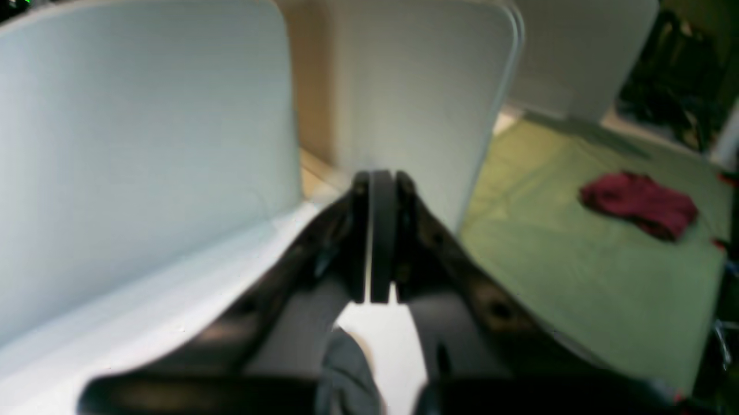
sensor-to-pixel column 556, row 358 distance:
5 centimetres
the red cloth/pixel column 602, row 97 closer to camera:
The red cloth
